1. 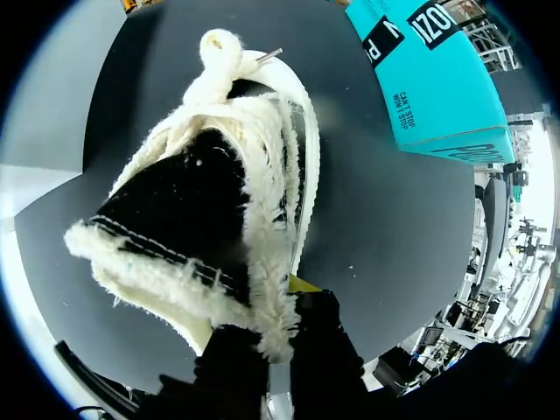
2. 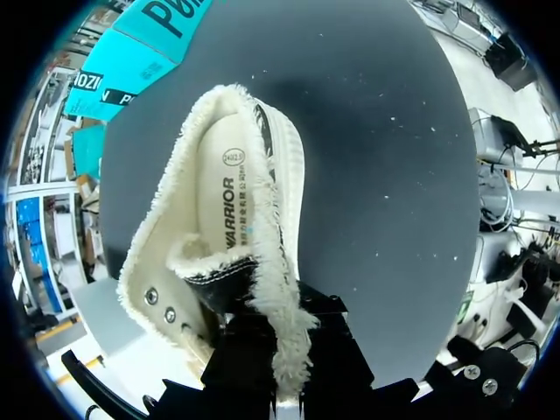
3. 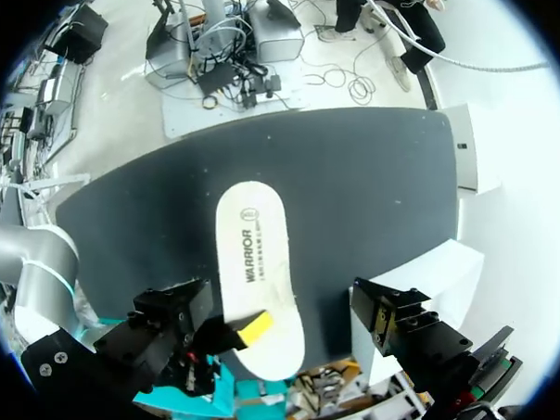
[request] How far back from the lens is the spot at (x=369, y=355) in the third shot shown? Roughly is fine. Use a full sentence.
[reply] The depth of the spot at (x=369, y=355) in the third shot shown is 32 centimeters.
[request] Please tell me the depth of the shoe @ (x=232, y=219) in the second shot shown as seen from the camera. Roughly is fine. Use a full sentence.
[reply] In camera coordinates, the shoe @ (x=232, y=219) in the second shot shown has a depth of 11 centimeters.
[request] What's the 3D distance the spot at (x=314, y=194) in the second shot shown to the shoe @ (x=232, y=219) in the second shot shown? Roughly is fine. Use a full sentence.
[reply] Going straight from the spot at (x=314, y=194) in the second shot shown to the shoe @ (x=232, y=219) in the second shot shown covers 7 centimeters.
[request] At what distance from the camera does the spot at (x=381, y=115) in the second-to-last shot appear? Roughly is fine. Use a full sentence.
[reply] From where the picture was taken, the spot at (x=381, y=115) in the second-to-last shot is about 13 centimeters away.
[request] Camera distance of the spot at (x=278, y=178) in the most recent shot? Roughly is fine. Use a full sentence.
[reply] The camera sees the spot at (x=278, y=178) in the most recent shot at a depth of 34 centimeters.
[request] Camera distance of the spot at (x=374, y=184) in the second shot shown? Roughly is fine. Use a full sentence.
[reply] Measured from the camera, the spot at (x=374, y=184) in the second shot shown is 14 centimeters away.
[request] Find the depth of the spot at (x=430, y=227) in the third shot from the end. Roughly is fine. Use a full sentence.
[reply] The camera sees the spot at (x=430, y=227) in the third shot from the end at a depth of 23 centimeters.
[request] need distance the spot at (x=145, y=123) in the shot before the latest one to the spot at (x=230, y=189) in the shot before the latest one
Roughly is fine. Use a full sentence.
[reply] The segment joining the spot at (x=145, y=123) in the shot before the latest one and the spot at (x=230, y=189) in the shot before the latest one has a length of 24 centimeters.
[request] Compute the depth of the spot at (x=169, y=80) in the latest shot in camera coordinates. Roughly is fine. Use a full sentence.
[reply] The spot at (x=169, y=80) in the latest shot sits 72 centimeters from the camera.
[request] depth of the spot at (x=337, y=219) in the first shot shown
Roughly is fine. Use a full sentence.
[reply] Measured from the camera, the spot at (x=337, y=219) in the first shot shown is 18 centimeters away.
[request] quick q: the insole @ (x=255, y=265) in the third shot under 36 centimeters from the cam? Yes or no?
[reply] Yes
